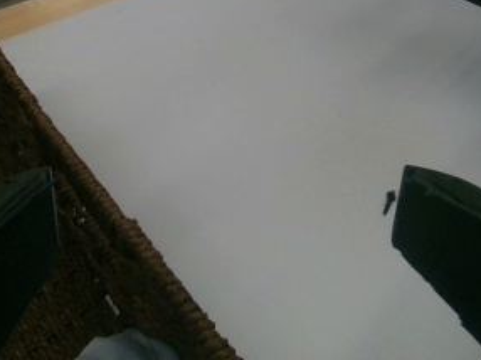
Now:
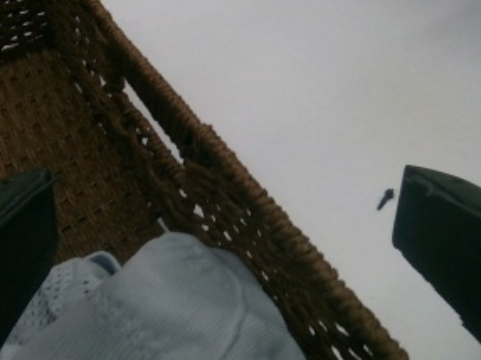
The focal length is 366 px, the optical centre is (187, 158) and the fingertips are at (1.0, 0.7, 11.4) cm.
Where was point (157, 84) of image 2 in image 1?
[79, 175]
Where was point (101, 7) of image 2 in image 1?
[26, 90]
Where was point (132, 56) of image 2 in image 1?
[54, 143]
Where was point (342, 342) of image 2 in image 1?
out of view
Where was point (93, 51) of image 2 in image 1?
[23, 129]
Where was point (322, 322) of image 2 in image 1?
out of view
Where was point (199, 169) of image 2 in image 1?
[128, 263]
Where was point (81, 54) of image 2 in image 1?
[15, 128]
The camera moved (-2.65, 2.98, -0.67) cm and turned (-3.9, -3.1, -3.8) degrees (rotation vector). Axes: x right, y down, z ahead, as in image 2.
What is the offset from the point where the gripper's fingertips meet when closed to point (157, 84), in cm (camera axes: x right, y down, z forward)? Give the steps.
Match in image 1: (79, 175)
Lens distortion: small
With the camera's turn undone = (79, 175) rotated by (3.9, 3.1, 3.8) degrees = (100, 144)
Disparity in y = 144 − 84 = 60 px
Pixels from centre = 144 − 158 = -14 px
Depth = (focal length × move down − pixels from centre × move ahead) / disparity = (366 × 2.98 − (-14) × (-0.67)) / 60 = (1090.68 − 9.38) / 60 = 1081.3 / 60 = 18.0 cm
Right of the camera = (x − centre x) × depth / focal length = (157 − 187) × 18.0 / 366 = -1.5 cm
Down from the camera = (y − centre y) × depth / focal length = (84 − 158) × 18.0 / 366 = -3.6 cm
From the fingertips = (right, down, depth) − fingertips = (-1.5, -3.6, 18.0) − (1.0, 0.7, 11.4) = (-2.5, -4.3, 6.6) cm
Is that point where the fingertips would close? no
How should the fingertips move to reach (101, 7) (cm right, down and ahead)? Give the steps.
Match in image 1: (26, 90)
Lens distortion: small
With the camera's turn undone = (26, 90) rotated by (3.9, 3.1, 3.8) degrees = (52, 56)
Disparity in x = 52 − 101 = -49 px
Pixels from centre = 52 − 187 = -135 px
Depth = (focal length × move right − pixels from centre × move ahead) / disparity = (366 × (-2.65) − (-135) × (-0.67)) / (-49) = (-969.9 − 90.45) / (-49) = -1060.35 / (-49) = 21.6 cm
Right of the camera = (x − centre x) × depth / focal length = (101 − 187) × 21.6 / 366 = -5.1 cm
Down from the camera = (y − centre y) × depth / focal length = (7 − 158) × 21.6 / 366 = -8.9 cm
From the fingertips = (right, down, depth) − fingertips = (-5.1, -8.9, 21.6) − (1.0, 0.7, 11.4) = (-6.1, -9.6, 10.2) cm
Is that point where the fingertips would close? no
